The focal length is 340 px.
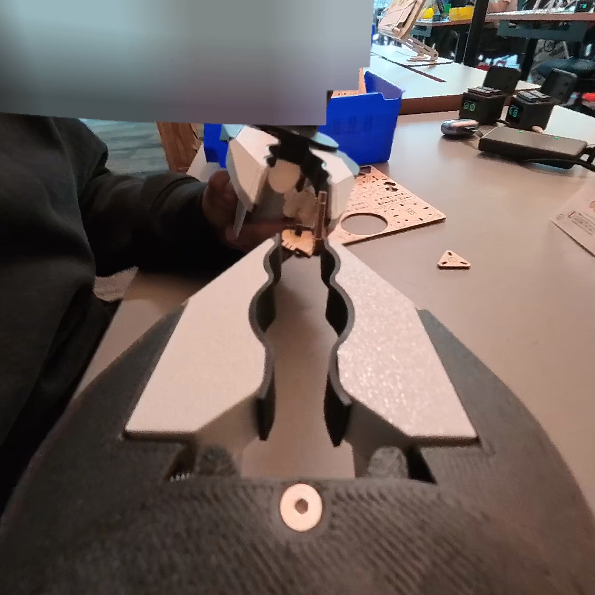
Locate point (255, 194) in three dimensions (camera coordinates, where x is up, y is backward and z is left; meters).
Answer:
(0.049, -0.156, 0.019)

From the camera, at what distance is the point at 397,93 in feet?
1.56

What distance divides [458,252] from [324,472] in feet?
0.81

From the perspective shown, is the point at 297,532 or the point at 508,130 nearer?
the point at 297,532

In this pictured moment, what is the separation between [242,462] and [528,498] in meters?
0.17

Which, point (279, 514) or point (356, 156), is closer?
point (279, 514)

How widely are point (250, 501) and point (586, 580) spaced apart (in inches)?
1.84

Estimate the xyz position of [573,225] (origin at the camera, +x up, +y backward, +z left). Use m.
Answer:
(0.076, -0.341, -0.284)

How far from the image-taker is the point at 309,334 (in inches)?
10.78

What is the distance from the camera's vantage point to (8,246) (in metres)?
0.22

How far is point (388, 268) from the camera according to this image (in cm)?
32.8

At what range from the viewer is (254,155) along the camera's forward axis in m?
0.17

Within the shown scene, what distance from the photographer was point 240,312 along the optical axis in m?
0.09

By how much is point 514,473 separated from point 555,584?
1.7cm

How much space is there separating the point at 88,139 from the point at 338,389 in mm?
398

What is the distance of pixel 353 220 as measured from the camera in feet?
1.30

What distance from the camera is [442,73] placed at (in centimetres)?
93.2

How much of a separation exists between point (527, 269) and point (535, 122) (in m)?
0.43

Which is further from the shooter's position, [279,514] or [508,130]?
[508,130]

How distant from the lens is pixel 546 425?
20.5cm

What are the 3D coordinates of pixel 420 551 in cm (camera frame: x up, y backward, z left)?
(-3.3, -4.8, -1.6)
